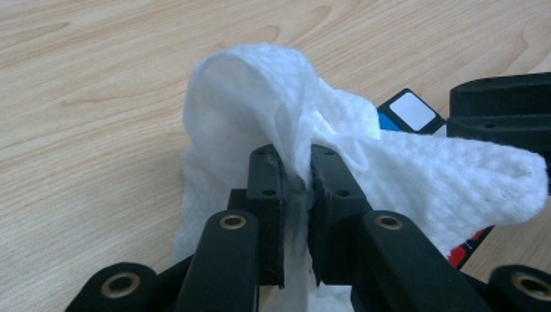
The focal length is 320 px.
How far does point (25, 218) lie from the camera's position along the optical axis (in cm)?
13.1

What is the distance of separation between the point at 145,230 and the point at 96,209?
0.079 feet

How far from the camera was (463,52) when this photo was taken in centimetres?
24.3

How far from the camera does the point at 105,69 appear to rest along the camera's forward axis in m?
0.18

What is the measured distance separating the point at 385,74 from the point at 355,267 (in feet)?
0.58

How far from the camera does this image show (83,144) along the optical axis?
15.2 cm

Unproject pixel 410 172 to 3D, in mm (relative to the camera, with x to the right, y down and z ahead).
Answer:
(32, 4, 78)

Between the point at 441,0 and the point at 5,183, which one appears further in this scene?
the point at 441,0

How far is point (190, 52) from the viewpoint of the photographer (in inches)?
7.67

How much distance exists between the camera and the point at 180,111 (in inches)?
6.78

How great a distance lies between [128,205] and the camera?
0.14 metres

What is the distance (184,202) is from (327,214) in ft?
0.32

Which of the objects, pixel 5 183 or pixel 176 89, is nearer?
pixel 5 183

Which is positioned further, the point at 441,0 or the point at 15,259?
the point at 441,0

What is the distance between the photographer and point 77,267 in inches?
4.95

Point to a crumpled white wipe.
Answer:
[260,96]

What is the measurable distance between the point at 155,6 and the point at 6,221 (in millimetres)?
154

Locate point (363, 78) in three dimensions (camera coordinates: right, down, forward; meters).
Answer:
(0.056, -0.050, 0.210)
